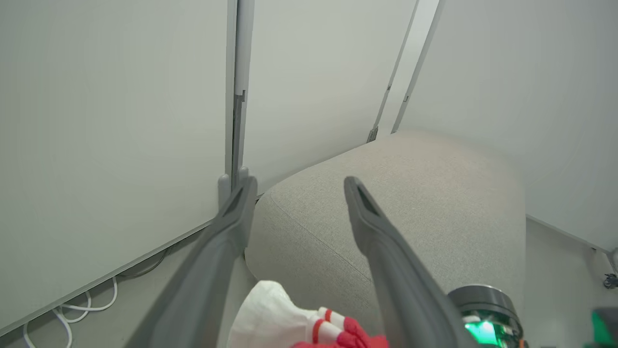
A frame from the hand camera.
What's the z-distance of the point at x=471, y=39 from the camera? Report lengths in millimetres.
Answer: ~1107 millimetres.
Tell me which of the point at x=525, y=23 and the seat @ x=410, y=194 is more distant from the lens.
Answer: The point at x=525, y=23.
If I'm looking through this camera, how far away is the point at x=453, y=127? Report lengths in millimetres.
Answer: ~1273 millimetres.
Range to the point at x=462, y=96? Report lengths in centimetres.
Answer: ~120.4 centimetres.
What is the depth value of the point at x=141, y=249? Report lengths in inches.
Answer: ~24.5 inches.
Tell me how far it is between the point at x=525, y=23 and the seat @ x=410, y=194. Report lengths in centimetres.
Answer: ~104.0 centimetres.
